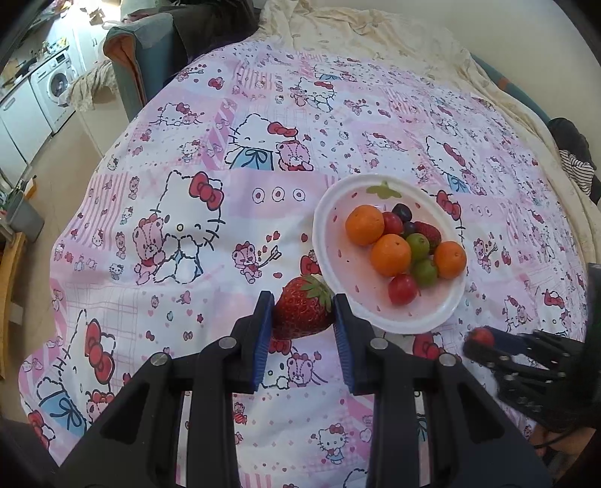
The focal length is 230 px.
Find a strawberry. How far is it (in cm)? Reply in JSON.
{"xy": [303, 307], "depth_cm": 10.4}
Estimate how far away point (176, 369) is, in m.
0.06
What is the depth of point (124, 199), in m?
0.21
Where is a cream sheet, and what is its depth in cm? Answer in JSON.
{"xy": [431, 61], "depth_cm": 78.8}
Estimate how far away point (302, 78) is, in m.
0.42
